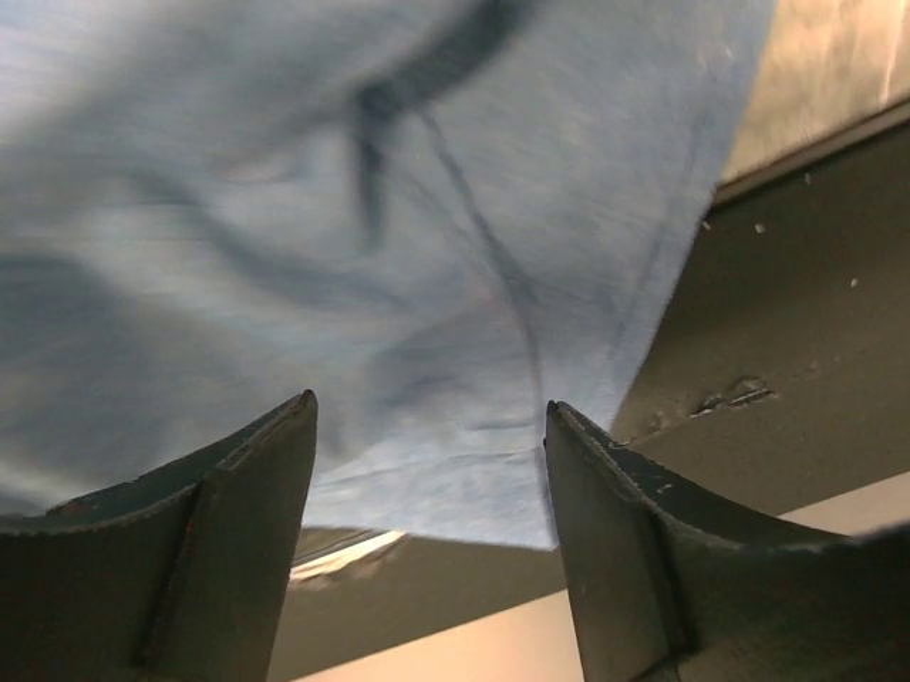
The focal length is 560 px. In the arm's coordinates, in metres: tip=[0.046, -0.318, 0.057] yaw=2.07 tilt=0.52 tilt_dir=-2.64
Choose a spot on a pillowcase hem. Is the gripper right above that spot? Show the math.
Pillowcase hem: at (469, 483)
Where the gripper would land: (437, 350)
Error right in the picture ≈ 0.012 m
Error up in the picture ≈ -0.052 m
Picture right, in the arm's axes = (cos(yaw), sin(yaw)) = (cos(2.07), sin(2.07)) = (-0.479, 0.878)
Picture up, in the arm's axes = (-sin(yaw), cos(yaw)) = (-0.878, -0.479)
Move = error right × picture right + error up × picture up = 0.012 × (-0.479, 0.878) + (-0.052) × (-0.878, -0.479) = (0.040, 0.035) m
Target = tip + move = (0.046, -0.318) + (0.040, 0.035) = (0.086, -0.283) m
Length of the move = √(0.040² + 0.035²) = 0.053 m
Lined up (within 0.02 m)? 0.053 ≥ 0.02, so no
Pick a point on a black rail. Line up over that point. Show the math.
Black rail: at (796, 327)
Where the gripper would land: (437, 350)
Error right in the picture ≈ 0.116 m
Error up in the picture ≈ 0.013 m
Picture right, in the arm's axes = (cos(yaw), sin(yaw)) = (cos(2.07), sin(2.07)) = (-0.479, 0.878)
Picture up, in the arm's axes = (-sin(yaw), cos(yaw)) = (-0.878, -0.479)
Move = error right × picture right + error up × picture up = 0.116 × (-0.479, 0.878) + 0.013 × (-0.878, -0.479) = (-0.067, 0.096) m
Target = tip + move = (0.046, -0.318) + (-0.067, 0.096) = (-0.021, -0.222) m
Length of the move = √((-0.067)² + 0.096²) = 0.117 m
Lined up already (within 0.02 m)? 0.117 ≥ 0.02, so no
